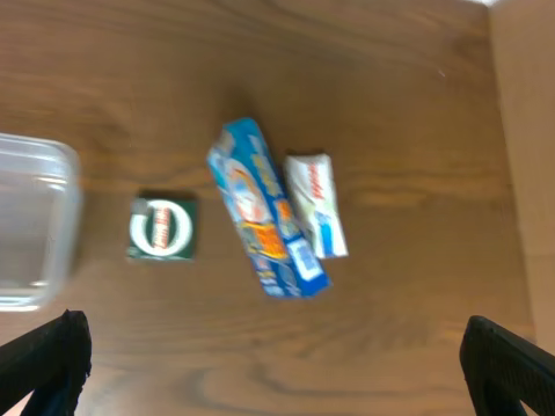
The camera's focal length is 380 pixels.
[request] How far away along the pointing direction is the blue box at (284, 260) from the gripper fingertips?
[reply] around 0.223 metres
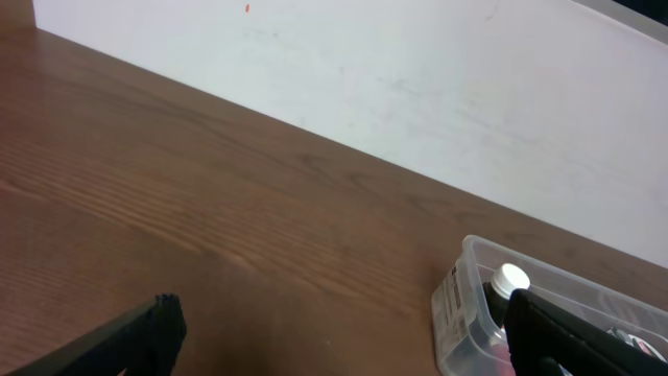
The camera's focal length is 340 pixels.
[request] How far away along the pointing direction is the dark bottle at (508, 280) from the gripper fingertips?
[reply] around 0.174 metres
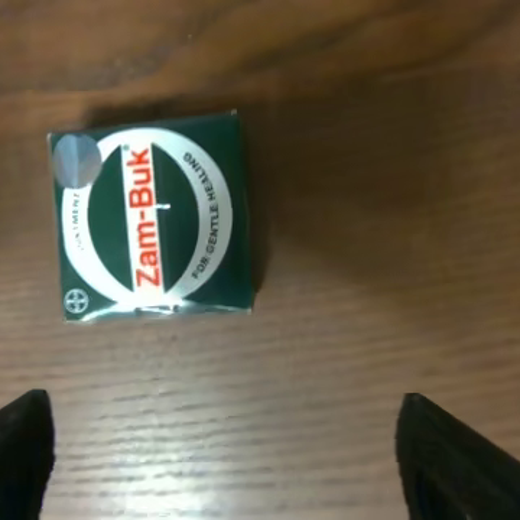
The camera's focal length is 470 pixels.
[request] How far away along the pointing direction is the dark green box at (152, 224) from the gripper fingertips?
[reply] around 0.066 metres
